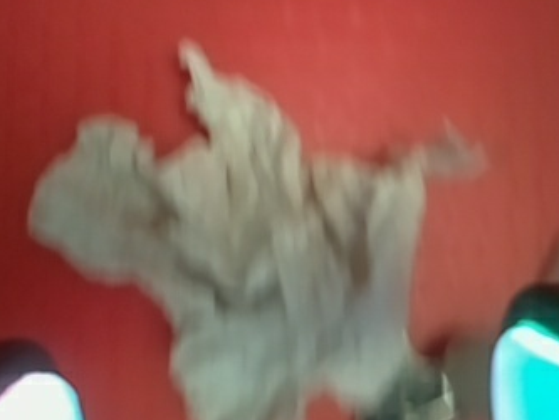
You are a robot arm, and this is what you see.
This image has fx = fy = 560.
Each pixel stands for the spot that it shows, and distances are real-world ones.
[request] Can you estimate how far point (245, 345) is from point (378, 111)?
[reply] As the crow flies, point (378, 111) to point (245, 345) is 6.1 cm.
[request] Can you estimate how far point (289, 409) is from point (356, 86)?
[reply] As the crow flies, point (356, 86) to point (289, 409) is 7.1 cm.
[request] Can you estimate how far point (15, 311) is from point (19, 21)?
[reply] As the crow flies, point (19, 21) to point (15, 311) is 6.5 cm.
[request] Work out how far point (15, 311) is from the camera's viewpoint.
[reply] The depth of point (15, 311) is 12.3 cm.
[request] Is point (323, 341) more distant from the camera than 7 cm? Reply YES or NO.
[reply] YES
